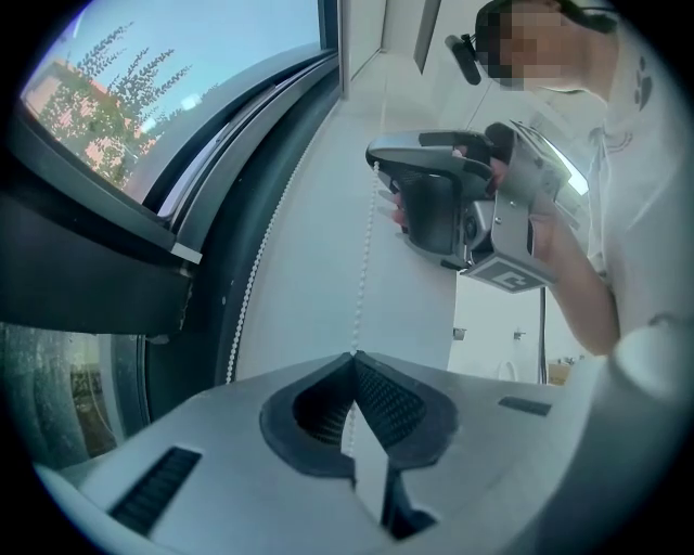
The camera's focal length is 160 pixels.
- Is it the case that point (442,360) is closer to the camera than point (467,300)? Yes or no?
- yes
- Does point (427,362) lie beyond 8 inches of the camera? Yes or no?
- no
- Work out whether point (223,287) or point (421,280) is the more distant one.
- point (421,280)
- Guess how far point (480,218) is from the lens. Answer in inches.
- roughly 3 inches
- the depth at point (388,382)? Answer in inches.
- roughly 3 inches
